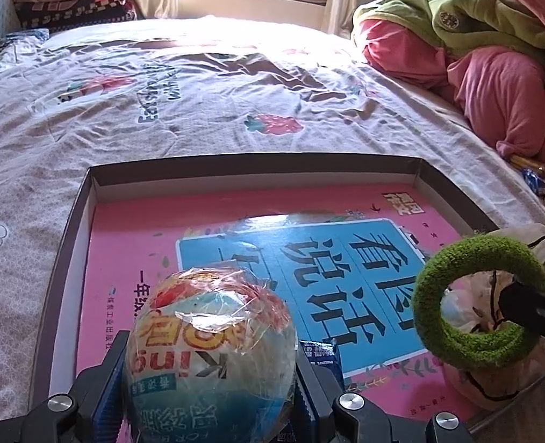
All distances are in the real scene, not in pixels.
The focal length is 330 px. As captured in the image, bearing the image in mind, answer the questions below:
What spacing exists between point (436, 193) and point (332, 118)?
7.84 inches

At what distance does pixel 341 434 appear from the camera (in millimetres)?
69

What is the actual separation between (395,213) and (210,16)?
8.378ft

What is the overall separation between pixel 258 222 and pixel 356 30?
1.021 m

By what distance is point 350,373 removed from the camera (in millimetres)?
147

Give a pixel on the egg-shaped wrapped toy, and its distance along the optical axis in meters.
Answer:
(209,368), 0.071 meters

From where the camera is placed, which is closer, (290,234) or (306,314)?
(306,314)

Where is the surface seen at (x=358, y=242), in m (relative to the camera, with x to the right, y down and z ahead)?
(0.062, 0.014, 0.232)

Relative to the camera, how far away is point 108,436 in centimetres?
6.4

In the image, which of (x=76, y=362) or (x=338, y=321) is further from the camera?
(x=338, y=321)

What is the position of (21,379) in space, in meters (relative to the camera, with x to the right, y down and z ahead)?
(-0.118, 0.075, 0.111)

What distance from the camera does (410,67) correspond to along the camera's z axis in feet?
2.598

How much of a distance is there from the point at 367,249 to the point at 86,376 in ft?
0.635

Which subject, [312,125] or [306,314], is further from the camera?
[312,125]

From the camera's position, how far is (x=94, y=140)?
29.5 cm

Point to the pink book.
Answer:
[129,261]

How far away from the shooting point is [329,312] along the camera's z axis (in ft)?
0.582

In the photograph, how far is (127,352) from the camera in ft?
0.261

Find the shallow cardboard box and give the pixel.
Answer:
[65,261]

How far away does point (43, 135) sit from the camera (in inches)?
11.29
